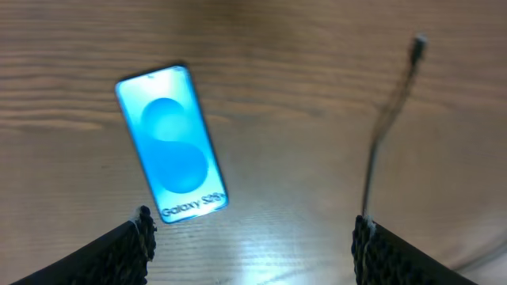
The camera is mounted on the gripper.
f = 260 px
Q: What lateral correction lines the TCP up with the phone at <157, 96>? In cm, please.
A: 9.9 cm to the left.
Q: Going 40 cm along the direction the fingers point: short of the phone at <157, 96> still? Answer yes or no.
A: No.
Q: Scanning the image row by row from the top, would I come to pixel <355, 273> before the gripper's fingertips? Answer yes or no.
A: No.
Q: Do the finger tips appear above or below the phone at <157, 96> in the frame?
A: Below.
